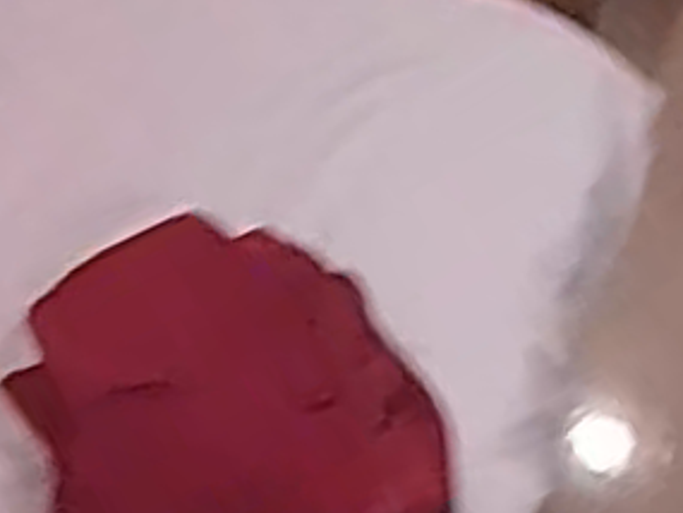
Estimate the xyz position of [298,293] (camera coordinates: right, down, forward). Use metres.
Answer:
(-0.033, 0.029, 1.209)

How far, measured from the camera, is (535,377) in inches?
48.83

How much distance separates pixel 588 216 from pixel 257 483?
457mm

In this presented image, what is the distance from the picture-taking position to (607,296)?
87.45 inches

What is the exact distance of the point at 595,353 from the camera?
86.72 inches

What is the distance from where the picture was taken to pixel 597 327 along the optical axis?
221.8cm

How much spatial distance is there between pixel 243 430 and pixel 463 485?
169mm

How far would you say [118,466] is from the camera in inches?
43.53

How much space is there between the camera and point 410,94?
146.6 centimetres

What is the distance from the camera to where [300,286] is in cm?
122.5

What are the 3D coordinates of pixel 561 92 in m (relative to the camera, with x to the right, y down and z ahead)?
(0.208, -0.154, 1.470)

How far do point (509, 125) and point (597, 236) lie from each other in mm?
131

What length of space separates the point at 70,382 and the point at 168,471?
0.11 meters

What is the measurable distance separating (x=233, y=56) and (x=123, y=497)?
543 mm

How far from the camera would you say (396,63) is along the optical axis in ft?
4.89

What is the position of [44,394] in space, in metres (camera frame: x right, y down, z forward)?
(-0.216, 0.101, 1.152)

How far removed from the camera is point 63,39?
1.50 meters

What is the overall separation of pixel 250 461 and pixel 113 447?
0.10 metres
